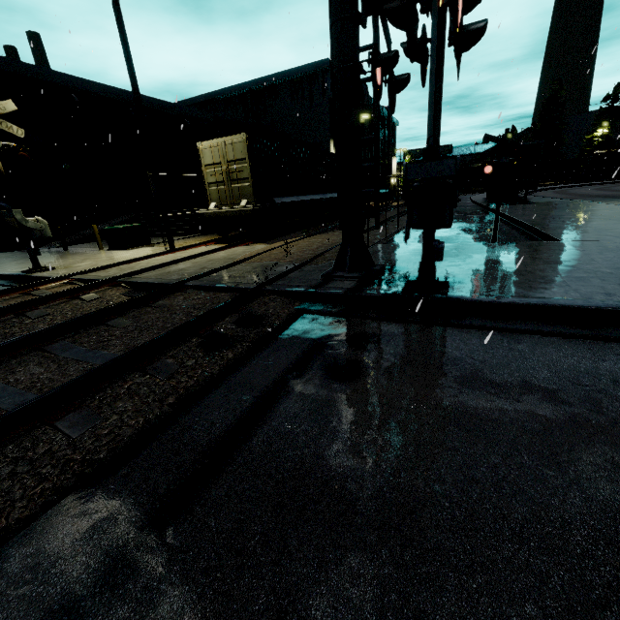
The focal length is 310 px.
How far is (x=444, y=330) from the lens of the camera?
4.27 metres

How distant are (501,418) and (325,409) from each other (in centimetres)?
149

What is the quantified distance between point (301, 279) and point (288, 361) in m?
2.99

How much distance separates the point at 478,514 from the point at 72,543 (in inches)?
97.7

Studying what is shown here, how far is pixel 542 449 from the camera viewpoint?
2281 millimetres

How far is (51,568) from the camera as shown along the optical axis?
1780mm

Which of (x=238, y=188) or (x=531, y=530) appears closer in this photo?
(x=531, y=530)

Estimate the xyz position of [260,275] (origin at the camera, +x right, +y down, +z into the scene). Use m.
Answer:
(-1.15, -0.80, 7.18)

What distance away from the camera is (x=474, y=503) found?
1938 mm

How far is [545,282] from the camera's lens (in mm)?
5031

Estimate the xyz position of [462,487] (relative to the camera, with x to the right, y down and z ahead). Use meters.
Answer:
(1.01, 1.17, 2.04)

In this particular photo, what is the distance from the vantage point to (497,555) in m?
1.66

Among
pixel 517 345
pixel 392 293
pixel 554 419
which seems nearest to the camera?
pixel 554 419

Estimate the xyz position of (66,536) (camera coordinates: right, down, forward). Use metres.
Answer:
(-1.54, 1.43, 1.95)

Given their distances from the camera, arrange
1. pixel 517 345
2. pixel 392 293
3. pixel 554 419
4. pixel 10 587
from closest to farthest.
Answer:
pixel 10 587, pixel 554 419, pixel 517 345, pixel 392 293

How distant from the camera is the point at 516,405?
2.74m

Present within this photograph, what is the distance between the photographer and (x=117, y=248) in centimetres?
1441

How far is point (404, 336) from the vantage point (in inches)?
165

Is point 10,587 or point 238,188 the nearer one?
point 10,587

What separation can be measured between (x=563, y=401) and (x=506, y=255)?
209 inches

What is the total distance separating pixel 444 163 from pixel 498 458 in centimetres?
376

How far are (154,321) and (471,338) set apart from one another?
192 inches

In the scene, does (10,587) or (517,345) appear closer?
(10,587)
